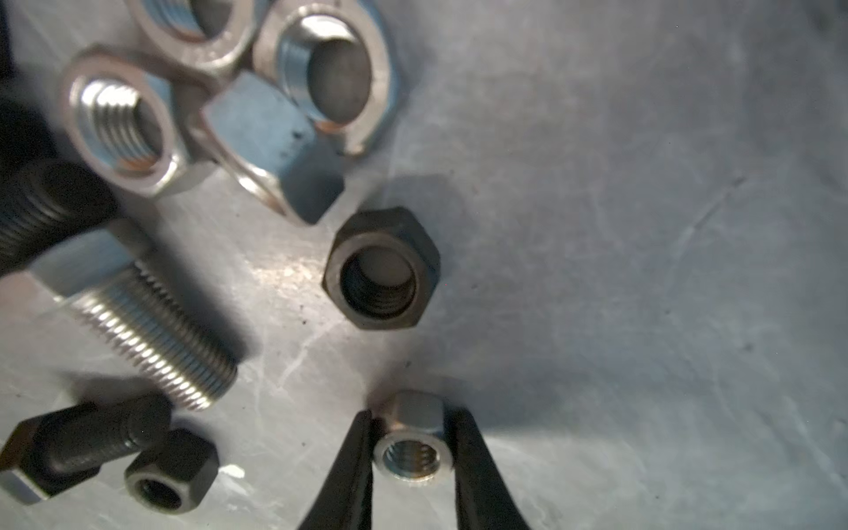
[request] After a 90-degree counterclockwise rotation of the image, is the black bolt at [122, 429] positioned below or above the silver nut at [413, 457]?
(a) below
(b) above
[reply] (a)
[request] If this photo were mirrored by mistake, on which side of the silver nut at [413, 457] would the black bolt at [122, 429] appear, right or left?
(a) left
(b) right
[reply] (b)
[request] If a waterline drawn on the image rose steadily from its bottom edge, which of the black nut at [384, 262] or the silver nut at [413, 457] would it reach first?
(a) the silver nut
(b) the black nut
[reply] (a)
